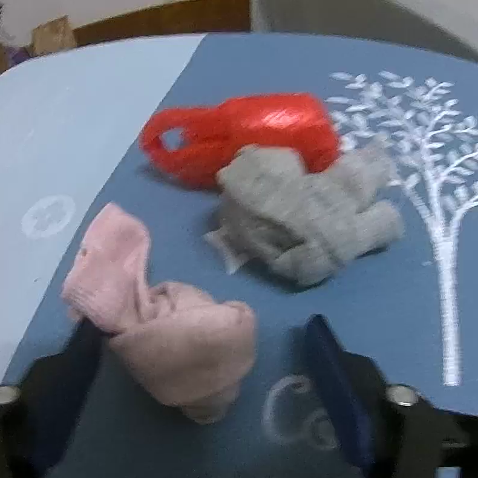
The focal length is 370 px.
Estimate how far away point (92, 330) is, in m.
0.11
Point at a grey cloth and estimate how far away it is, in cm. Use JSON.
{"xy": [304, 223], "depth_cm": 11.5}
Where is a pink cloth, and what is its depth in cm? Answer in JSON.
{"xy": [190, 348], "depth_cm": 10.1}
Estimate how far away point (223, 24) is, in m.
1.79
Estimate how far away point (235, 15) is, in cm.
176.6
